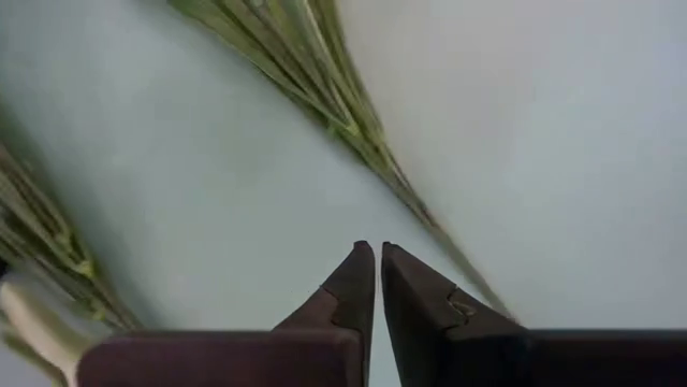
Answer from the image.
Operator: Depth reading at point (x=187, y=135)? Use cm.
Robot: 15.6
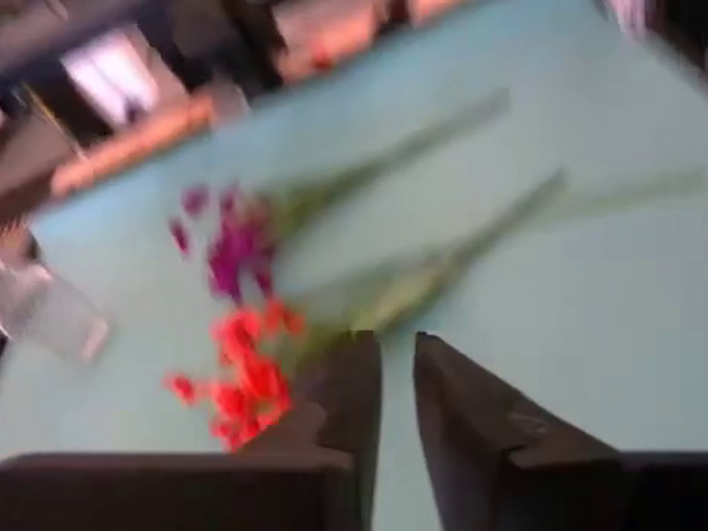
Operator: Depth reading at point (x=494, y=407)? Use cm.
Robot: 6.9
